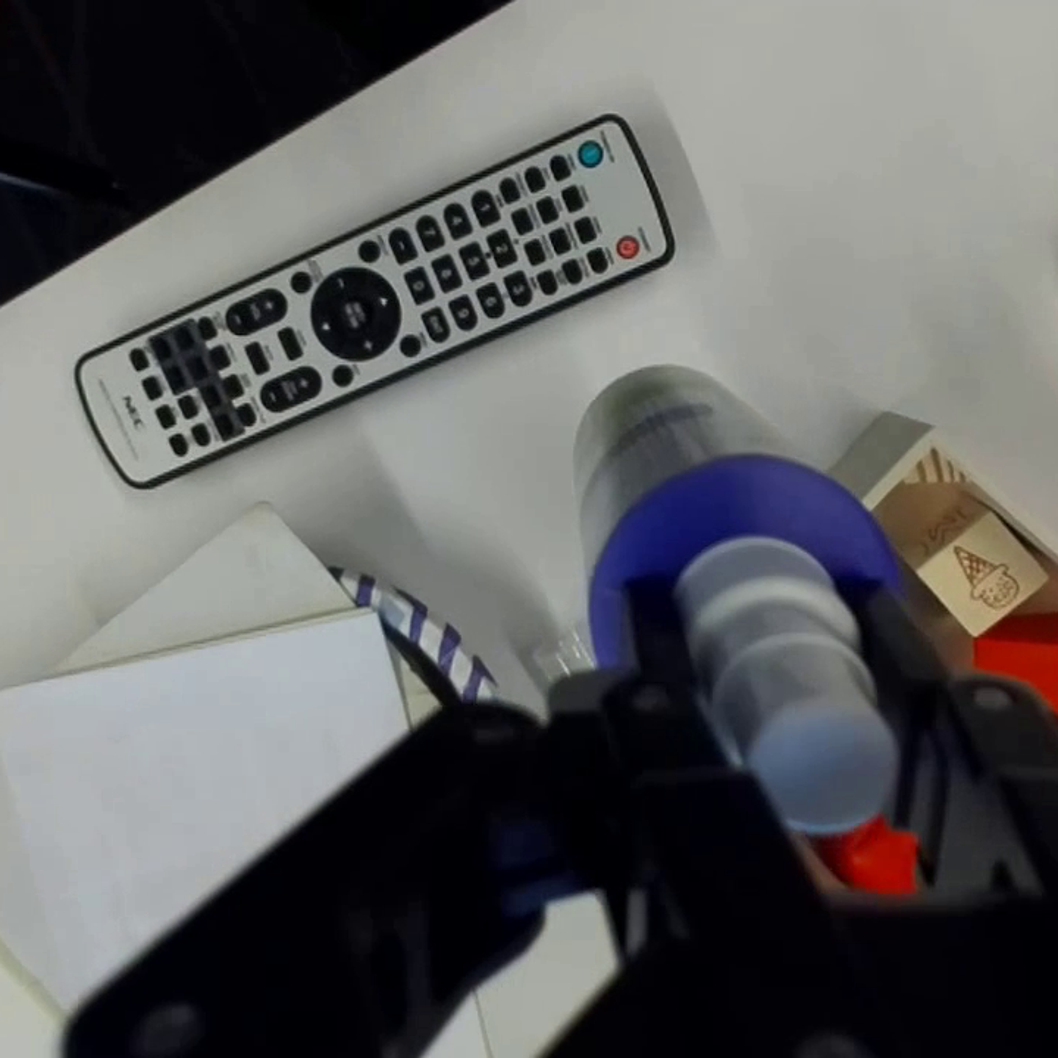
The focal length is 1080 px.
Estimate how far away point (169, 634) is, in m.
0.36
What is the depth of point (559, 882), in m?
0.12
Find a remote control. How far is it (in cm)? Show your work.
Pixel: (538, 232)
Edge pixels: (93, 425), (652, 182)
Span in the image = sqrt((652 - 93)^2 + (425 - 182)^2) = 610 px
True span ≈ 20.4 cm
Depth = focal length * true span / span in the image = 1080 * 20.4 / 610 = 36.1 cm
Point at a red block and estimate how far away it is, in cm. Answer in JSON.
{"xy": [1027, 648], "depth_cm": 34.8}
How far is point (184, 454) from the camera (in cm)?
36.6
